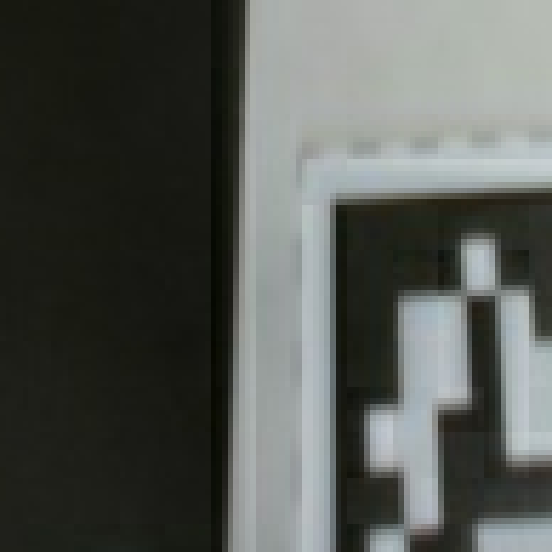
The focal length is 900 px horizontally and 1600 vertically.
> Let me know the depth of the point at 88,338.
6.8 in.
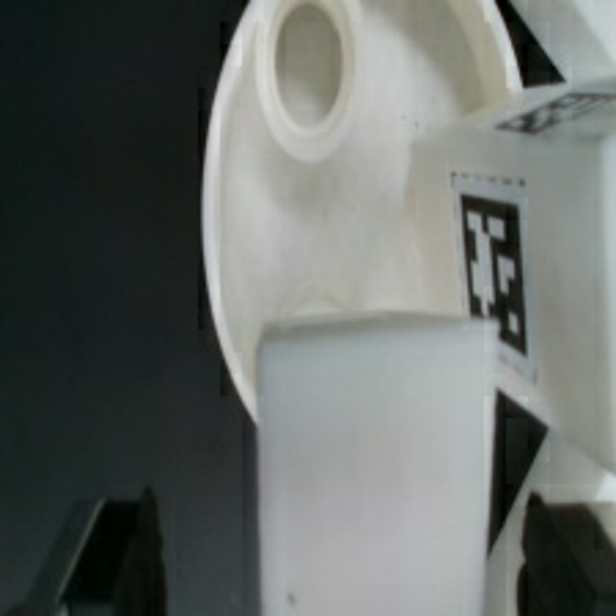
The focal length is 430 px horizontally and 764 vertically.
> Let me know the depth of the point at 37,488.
6.8 in.
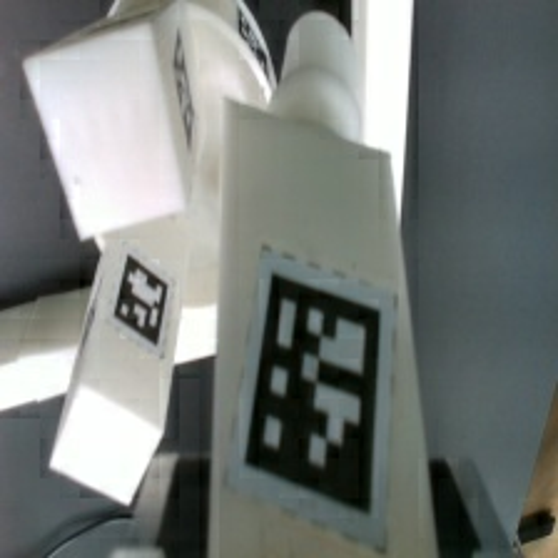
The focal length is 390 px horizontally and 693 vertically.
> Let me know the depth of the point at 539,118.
9.4 in.
